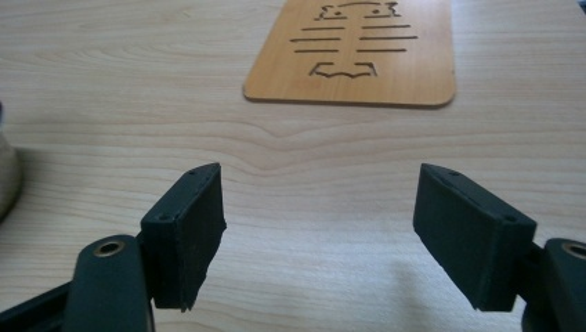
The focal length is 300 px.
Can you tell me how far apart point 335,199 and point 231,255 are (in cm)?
5.9

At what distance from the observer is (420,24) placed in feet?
0.733

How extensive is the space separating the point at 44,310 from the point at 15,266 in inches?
6.31

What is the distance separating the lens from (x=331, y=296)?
130 mm

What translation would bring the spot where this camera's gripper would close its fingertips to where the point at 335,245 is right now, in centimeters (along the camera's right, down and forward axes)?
(1.1, 3.1, 3.0)

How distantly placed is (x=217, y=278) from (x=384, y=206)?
8.8cm

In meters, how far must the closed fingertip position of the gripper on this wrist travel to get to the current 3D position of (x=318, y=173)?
0.055

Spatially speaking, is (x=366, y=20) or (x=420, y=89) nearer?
(x=420, y=89)

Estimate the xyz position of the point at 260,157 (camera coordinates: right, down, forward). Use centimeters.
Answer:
(-1.9, -0.5, 18.2)

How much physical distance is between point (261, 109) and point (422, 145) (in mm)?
104

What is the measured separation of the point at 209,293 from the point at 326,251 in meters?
0.058

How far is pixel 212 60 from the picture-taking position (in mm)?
255

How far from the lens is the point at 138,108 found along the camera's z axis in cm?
23.5

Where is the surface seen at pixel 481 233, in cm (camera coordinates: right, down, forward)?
(4.5, 1.6, 7.1)

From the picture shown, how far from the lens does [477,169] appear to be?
0.151 meters

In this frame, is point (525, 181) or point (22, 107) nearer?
point (525, 181)

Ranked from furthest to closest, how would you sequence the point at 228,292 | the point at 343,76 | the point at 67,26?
the point at 67,26, the point at 343,76, the point at 228,292

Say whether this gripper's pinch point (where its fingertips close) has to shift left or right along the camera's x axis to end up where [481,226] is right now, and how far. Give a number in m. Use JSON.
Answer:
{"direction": "right", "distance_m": 0.036}

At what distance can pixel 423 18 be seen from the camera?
22.7 cm

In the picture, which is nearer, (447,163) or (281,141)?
(447,163)

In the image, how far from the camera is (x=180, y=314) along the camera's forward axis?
0.136 meters

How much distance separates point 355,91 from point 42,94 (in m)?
0.288

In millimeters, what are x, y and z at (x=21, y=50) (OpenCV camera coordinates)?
(-318, -135, 351)

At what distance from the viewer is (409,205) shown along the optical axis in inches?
5.79

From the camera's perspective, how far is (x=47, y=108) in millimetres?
262

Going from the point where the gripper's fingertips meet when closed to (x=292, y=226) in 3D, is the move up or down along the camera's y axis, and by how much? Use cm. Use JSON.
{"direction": "down", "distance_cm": 2.4}

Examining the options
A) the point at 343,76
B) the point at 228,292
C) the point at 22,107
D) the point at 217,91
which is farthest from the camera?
the point at 22,107
